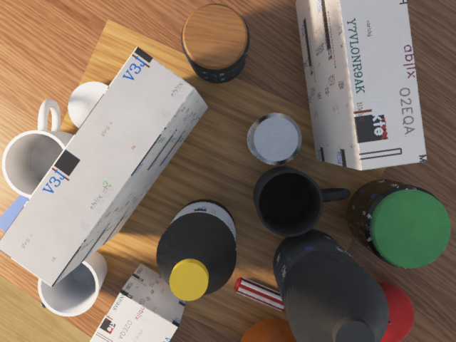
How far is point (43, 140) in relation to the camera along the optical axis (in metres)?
0.819

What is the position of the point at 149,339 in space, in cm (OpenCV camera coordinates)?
(-7.8, 16.7, 67.5)

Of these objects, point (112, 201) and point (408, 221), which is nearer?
point (112, 201)

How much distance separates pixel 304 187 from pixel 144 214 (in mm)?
197

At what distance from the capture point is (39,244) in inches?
20.55

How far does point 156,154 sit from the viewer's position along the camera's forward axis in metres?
0.598

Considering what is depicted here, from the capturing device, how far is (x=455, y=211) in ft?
2.707

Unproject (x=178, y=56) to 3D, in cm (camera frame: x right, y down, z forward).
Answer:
(-6.0, -13.8, 81.8)

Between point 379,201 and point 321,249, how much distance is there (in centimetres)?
8.3

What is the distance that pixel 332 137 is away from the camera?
2.189 feet

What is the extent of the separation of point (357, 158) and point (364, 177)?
283 mm

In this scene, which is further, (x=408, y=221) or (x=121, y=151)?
(x=408, y=221)

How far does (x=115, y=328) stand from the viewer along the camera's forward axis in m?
0.674

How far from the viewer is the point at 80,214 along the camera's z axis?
1.708 feet

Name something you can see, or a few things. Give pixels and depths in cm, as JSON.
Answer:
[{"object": "box", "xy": [104, 169], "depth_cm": 51.9}, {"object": "mug", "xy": [35, 152], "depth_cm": 82.0}]

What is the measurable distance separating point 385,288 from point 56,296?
0.373 meters

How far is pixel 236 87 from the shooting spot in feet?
2.687

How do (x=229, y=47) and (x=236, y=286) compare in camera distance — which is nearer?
(x=229, y=47)
